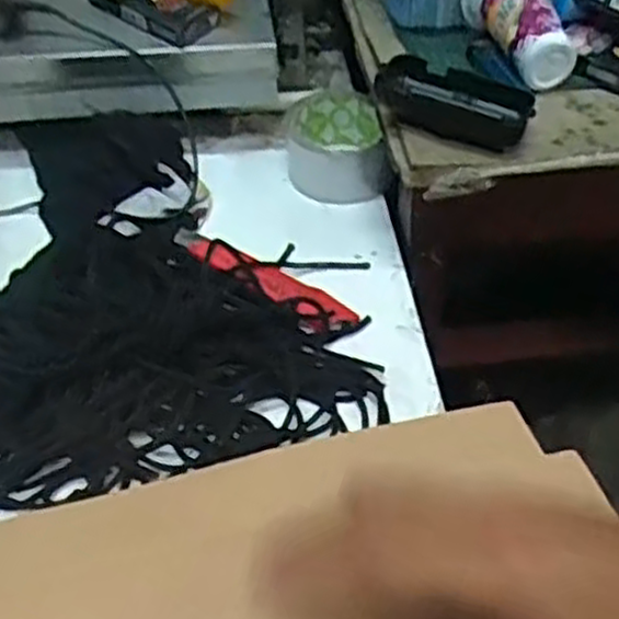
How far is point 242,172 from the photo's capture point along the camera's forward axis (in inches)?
29.37

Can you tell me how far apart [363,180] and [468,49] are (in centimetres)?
12.8

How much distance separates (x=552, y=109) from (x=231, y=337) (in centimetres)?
29.8

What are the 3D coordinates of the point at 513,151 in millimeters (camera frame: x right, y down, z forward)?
(144, -108, 596)

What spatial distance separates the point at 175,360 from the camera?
55.4 cm

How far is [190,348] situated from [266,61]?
0.273m

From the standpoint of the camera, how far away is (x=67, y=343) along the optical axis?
0.534 m

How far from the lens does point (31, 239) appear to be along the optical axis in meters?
0.689

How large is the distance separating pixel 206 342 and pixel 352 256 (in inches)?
6.04

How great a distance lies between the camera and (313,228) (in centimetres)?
69.2

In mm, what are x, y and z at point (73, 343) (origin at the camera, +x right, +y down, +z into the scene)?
(-143, 24, 535)

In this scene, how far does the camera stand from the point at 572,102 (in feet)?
2.129

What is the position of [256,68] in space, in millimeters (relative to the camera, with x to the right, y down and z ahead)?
(-38, -187, 721)

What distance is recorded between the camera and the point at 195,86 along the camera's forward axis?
0.744 metres

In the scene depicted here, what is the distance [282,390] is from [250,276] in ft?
0.312

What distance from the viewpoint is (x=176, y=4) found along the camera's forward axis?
0.718m

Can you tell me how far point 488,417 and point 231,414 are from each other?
0.632ft

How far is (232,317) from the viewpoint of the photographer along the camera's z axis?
583 millimetres
